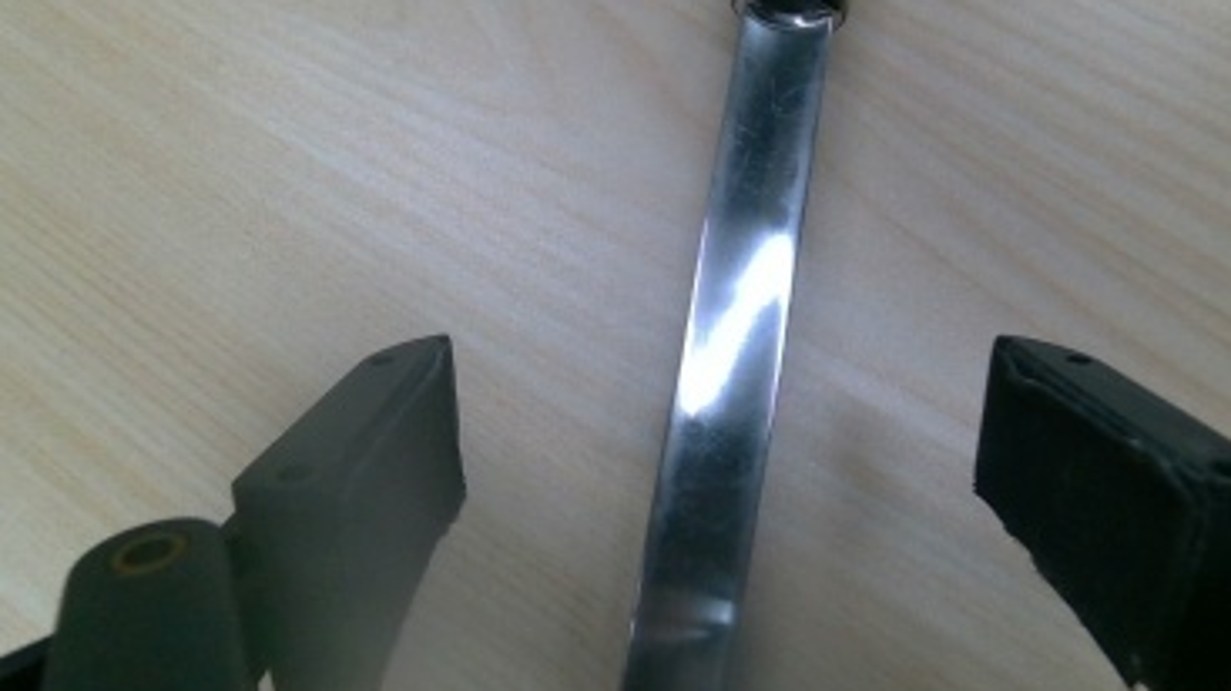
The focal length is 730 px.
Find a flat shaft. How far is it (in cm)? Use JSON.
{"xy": [736, 347], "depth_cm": 12.9}
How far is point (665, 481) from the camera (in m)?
0.125
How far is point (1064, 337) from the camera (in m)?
0.136
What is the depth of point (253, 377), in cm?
13.3
